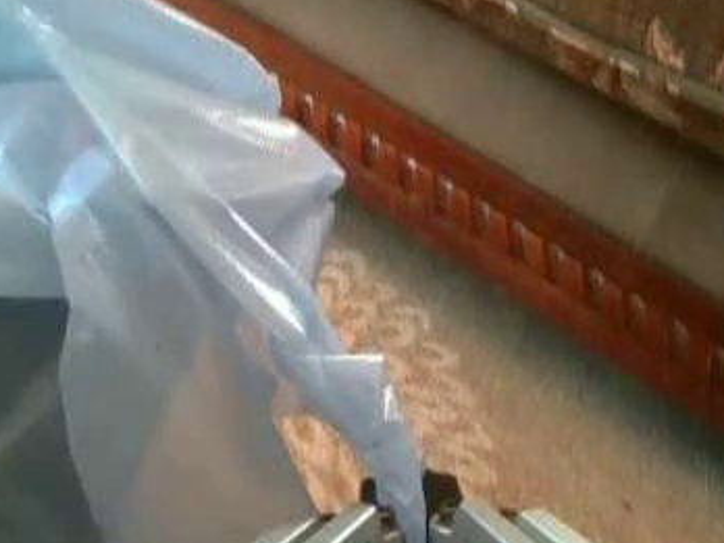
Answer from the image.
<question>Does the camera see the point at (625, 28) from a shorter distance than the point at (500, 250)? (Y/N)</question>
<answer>Y.</answer>
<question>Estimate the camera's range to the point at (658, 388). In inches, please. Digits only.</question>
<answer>24.5</answer>
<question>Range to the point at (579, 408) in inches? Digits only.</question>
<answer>27.8</answer>
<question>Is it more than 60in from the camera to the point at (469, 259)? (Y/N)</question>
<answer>N.</answer>
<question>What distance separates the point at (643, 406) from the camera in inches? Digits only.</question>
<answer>29.3</answer>
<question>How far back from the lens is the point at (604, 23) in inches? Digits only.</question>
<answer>19.9</answer>
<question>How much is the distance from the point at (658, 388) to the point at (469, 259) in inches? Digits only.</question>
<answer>7.7</answer>
